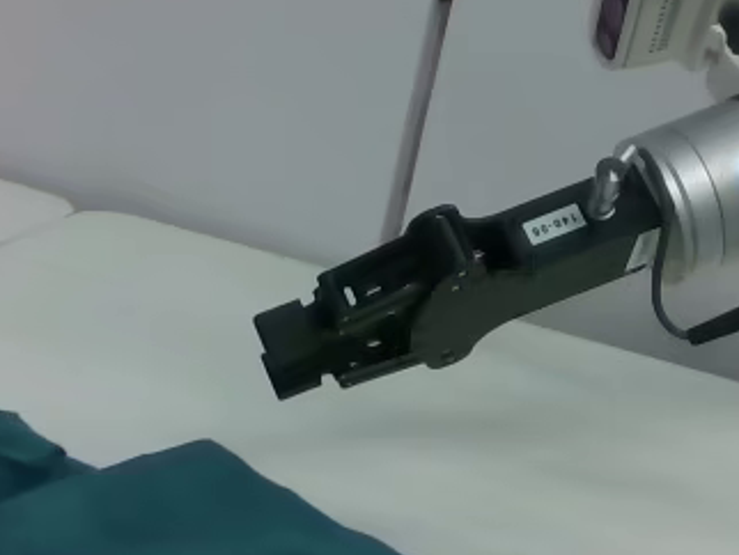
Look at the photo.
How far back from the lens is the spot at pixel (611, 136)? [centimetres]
about 75.9 centimetres
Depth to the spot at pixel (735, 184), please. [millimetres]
about 480 millimetres
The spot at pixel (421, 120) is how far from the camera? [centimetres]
about 78.5 centimetres
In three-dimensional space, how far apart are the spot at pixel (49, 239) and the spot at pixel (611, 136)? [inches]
about 12.3 inches
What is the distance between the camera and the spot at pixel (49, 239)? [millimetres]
about 782 millimetres
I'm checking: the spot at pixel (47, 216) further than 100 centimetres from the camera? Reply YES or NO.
NO
